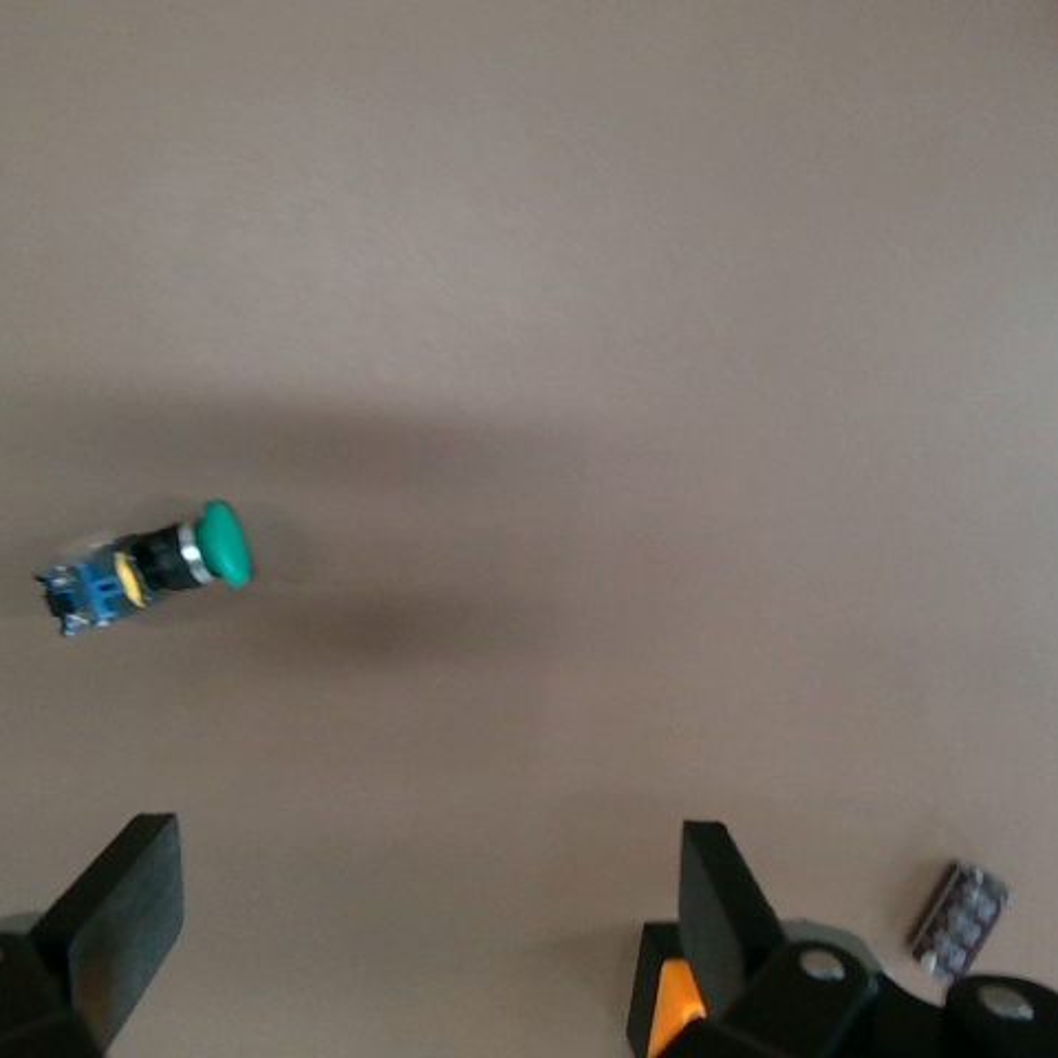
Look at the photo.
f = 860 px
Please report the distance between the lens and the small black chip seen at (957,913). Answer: 47.6 centimeters.
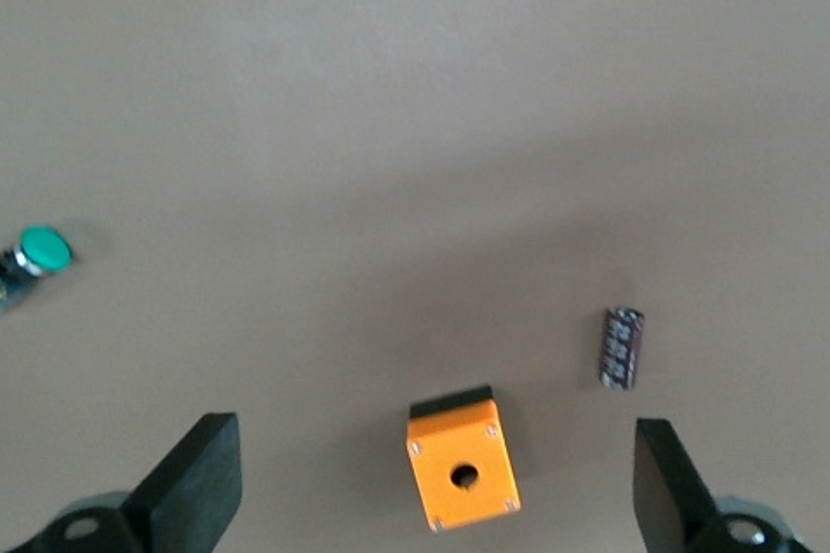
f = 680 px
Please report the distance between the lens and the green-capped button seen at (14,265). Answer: 49.1 centimeters.
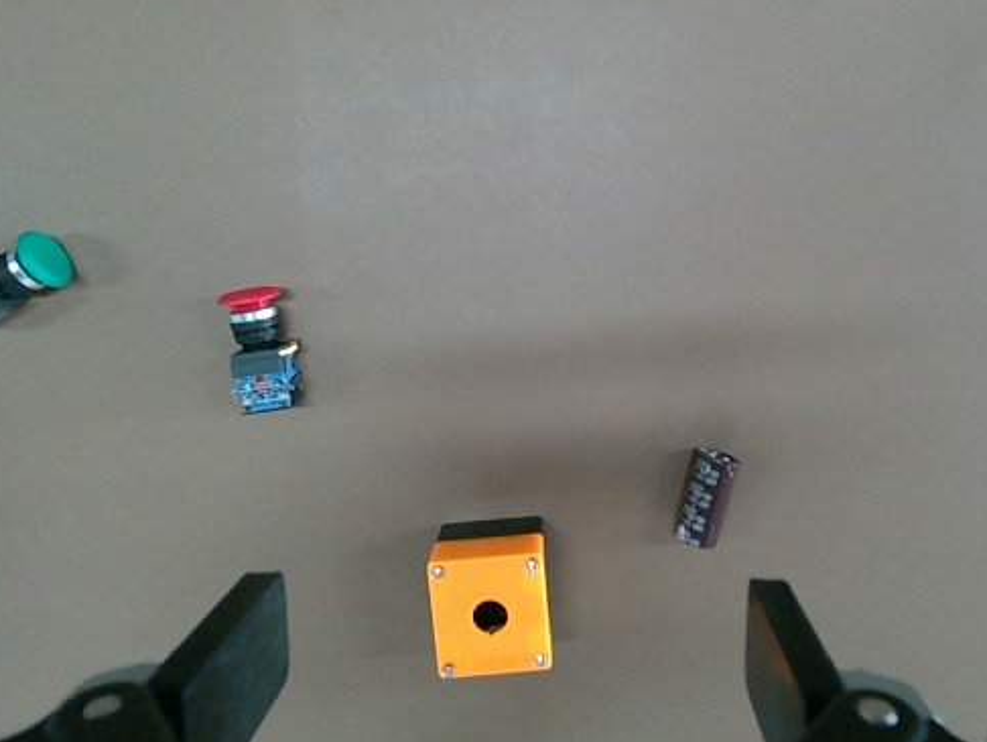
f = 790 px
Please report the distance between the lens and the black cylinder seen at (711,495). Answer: 52.2 centimeters.
